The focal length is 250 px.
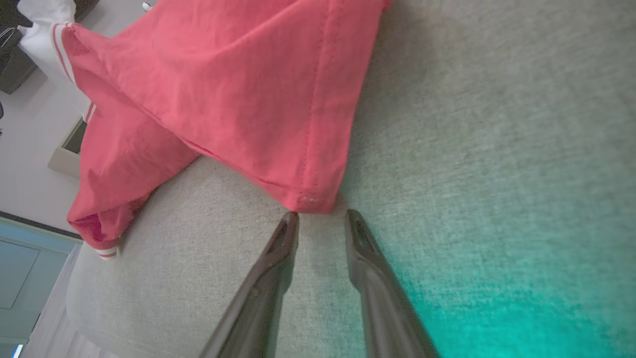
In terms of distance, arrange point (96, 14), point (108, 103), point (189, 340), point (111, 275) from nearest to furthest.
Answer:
point (189, 340)
point (108, 103)
point (111, 275)
point (96, 14)

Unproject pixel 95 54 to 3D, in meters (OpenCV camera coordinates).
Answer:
(-0.155, -0.100, 0.162)

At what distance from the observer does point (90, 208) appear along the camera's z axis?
0.216 metres

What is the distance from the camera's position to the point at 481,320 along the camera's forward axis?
0.070m

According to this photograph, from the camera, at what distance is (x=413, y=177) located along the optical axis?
0.091m

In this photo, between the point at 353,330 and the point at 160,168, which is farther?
the point at 160,168

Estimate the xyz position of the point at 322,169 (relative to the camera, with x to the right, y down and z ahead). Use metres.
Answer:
(0.002, -0.011, 0.096)

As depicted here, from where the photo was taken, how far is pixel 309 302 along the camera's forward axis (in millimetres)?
104

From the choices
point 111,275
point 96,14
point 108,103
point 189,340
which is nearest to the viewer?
point 189,340

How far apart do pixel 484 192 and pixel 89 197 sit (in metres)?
0.291

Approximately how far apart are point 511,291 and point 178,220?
0.209m

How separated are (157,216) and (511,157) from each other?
25.6 cm

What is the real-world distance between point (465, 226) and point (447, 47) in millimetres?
73

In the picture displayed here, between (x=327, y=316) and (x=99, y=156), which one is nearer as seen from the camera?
(x=327, y=316)

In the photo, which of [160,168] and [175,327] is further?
[160,168]

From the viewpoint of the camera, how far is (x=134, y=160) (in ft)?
0.625

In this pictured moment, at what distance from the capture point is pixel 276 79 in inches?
3.50

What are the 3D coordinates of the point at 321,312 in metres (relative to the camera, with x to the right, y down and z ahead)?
(0.001, 0.047, 0.100)

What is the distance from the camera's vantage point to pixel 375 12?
0.082m

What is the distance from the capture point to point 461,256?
0.076 meters

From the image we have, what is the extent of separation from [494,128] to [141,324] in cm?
26.5

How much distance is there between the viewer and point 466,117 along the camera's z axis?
8.5cm
